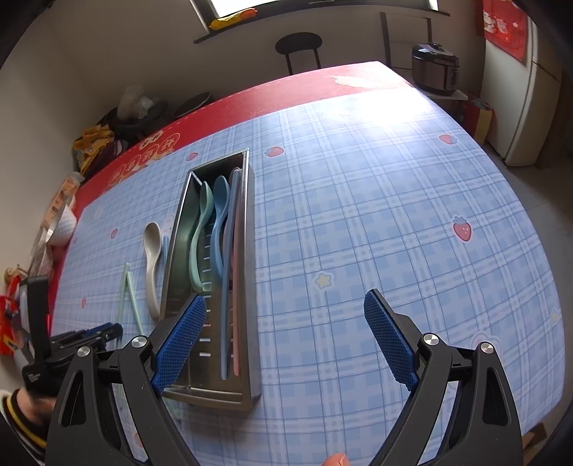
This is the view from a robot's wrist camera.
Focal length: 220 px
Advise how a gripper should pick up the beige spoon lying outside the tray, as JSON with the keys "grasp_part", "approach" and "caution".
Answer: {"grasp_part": "handle", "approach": "from above, with the jaws closing across the narrow width of the handle", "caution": "avoid bumping the side of the nearby tray"}
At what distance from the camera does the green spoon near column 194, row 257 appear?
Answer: roughly 23.1 cm
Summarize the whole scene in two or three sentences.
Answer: A black gripper with blue pads reaches over a table in an indoor room. On the left of the table is a long dark utensil tray holding colored spoons and other long utensils, with a beige spoon beside it, while the right side is mostly clear. A dark stool, a black cooker-like appliance and a white refrigerator-like cabinet stand in the background.
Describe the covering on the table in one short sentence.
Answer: The table is covered with a light blue checked cloth decorated with small strawberries, with a red section along its far edge.
